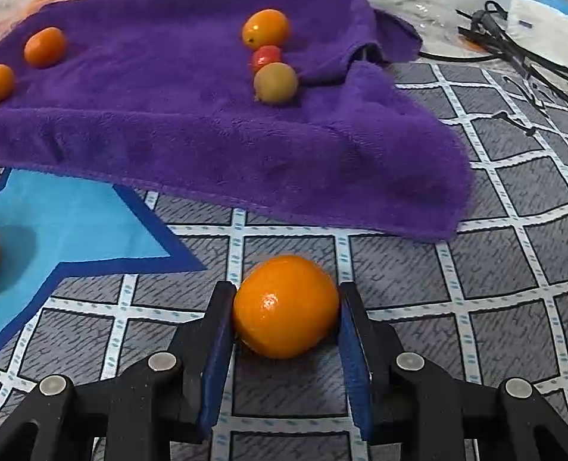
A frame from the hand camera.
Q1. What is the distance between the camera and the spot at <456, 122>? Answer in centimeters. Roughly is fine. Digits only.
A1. 20

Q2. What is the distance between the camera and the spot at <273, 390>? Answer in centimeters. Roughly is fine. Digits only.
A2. 11

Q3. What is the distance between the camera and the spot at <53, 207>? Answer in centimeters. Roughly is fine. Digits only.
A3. 16

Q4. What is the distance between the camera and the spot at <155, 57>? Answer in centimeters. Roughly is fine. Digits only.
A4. 24

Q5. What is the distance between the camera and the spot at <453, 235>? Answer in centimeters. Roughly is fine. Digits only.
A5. 15

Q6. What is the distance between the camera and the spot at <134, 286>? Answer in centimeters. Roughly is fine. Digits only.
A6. 14

